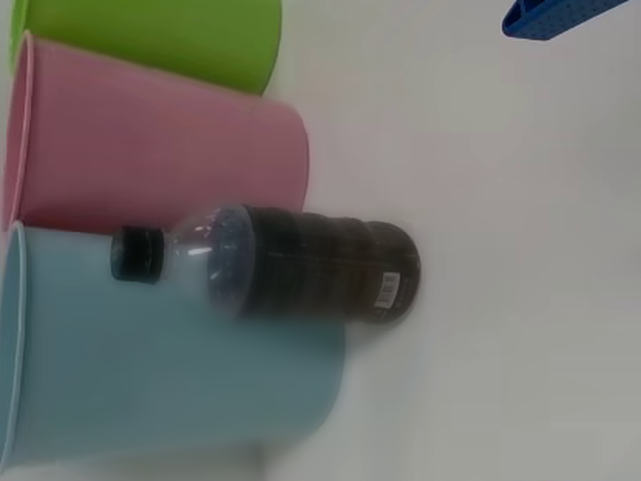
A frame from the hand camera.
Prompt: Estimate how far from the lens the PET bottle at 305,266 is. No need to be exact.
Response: Approximately 35 centimetres.

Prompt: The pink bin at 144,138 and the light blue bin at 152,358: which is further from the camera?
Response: The pink bin.

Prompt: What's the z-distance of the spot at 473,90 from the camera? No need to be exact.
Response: Approximately 36 centimetres.

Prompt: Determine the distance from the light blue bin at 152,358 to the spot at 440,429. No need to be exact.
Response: Approximately 18 centimetres.

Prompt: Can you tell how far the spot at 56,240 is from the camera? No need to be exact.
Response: Approximately 39 centimetres.

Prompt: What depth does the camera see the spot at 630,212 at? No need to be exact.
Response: Approximately 26 centimetres.

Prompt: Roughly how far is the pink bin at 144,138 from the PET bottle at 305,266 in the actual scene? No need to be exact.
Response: Approximately 19 centimetres.

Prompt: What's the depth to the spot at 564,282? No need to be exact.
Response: Approximately 29 centimetres.

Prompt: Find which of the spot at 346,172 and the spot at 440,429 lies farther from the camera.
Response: The spot at 346,172.

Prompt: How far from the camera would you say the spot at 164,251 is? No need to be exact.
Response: Approximately 33 centimetres.

